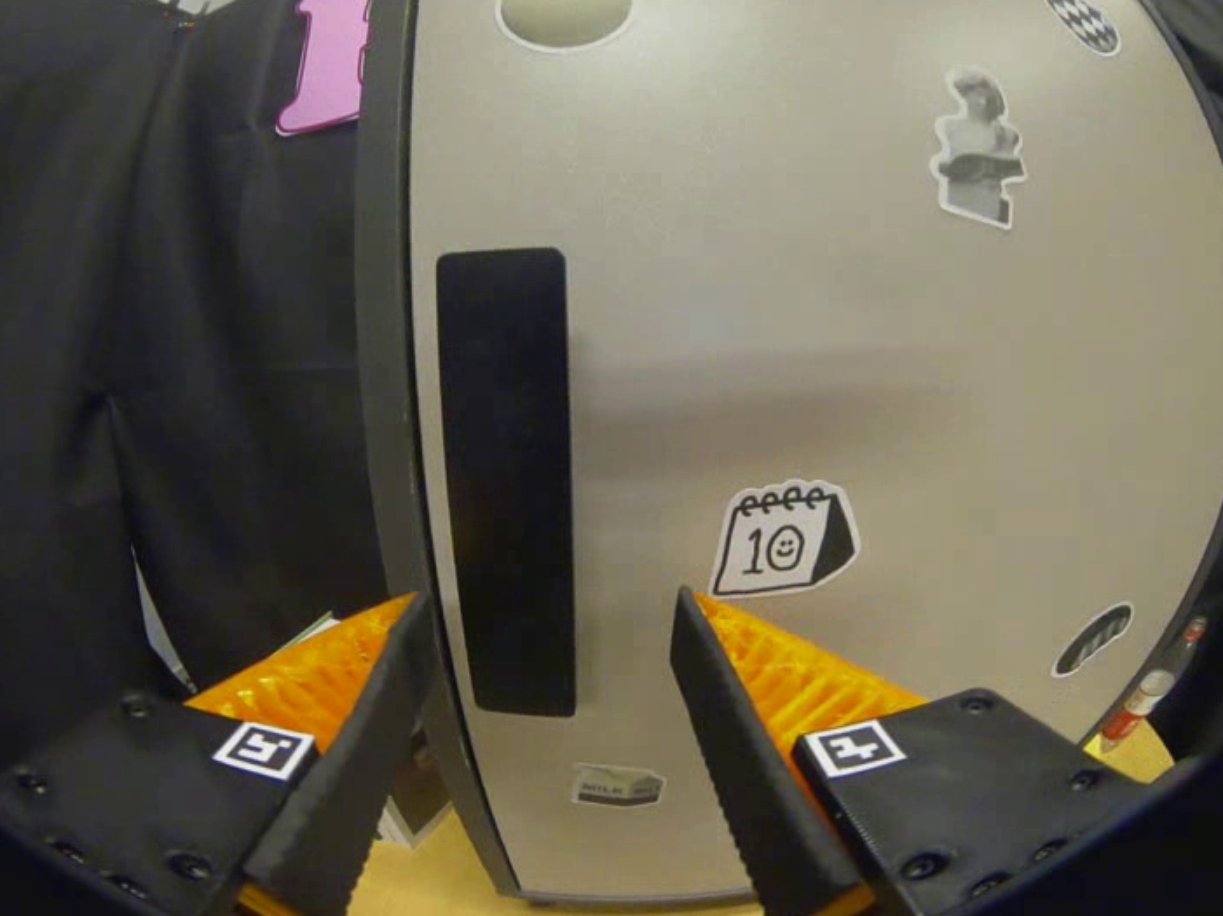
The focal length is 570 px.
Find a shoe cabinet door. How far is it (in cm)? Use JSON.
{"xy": [831, 302], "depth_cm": 15.0}
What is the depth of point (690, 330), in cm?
15.7
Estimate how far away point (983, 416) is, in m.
0.146
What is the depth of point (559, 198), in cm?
15.7
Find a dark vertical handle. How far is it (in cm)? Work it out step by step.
Pixel: (505, 477)
Opposite edges: (446, 485), (570, 481)
Size in the image = sqrt((570 - 446)^2 + (485 - 481)^2) = 124 px
Physical size: about 3.7 cm
Distance = focal length * physical size / size in the image = 570 * 3.7 / 124 = 17.0 cm
